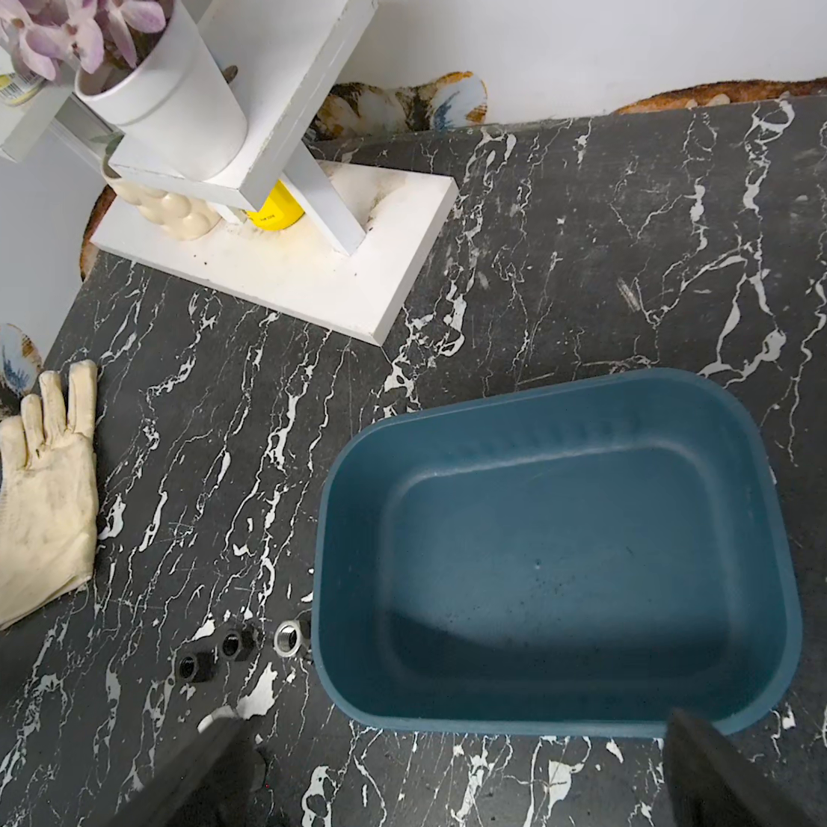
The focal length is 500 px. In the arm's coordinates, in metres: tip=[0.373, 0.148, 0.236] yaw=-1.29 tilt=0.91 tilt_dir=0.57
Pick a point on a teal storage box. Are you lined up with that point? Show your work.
Teal storage box: at (538, 558)
Spot straight below the gripper: (594, 700)
Error right in the image ≈ -0.027 m
Error up in the image ≈ 0.075 m
Image right, in the arm's axes = (cos(yaw), sin(yaw)) = (cos(-1.29), sin(-1.29)) = (0.277, -0.961)
Image up, in the arm's axes = (-sin(yaw), cos(yaw)) = (0.961, 0.277)
Move = error right * image right + error up * image up = -0.027 * (0.277, -0.961) + 0.075 * (0.961, 0.277) = (0.065, 0.047) m
New position = tip + move = (0.373, 0.148) + (0.065, 0.047) = (0.438, 0.195) m
Length of the move = sqrt(0.065^2 + 0.047^2) = 0.080 m
Lined up (within 0.02 m)? 0.080 >= 0.02, so no
